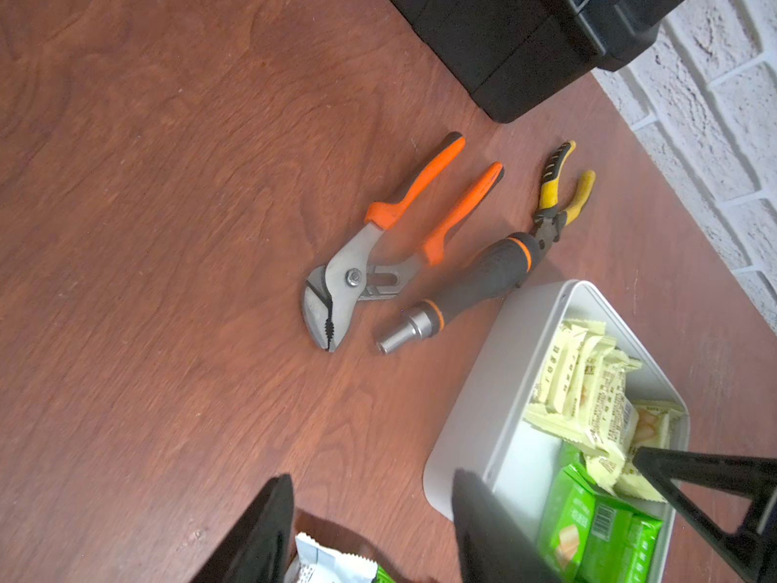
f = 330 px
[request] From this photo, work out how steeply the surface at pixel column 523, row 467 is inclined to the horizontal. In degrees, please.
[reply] 1 deg.
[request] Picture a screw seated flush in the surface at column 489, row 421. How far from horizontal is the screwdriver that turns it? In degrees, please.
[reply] 1 deg.
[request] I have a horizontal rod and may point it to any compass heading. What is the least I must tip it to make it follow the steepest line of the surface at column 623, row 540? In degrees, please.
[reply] 83 deg.
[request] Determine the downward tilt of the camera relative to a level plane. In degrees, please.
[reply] 61 deg.
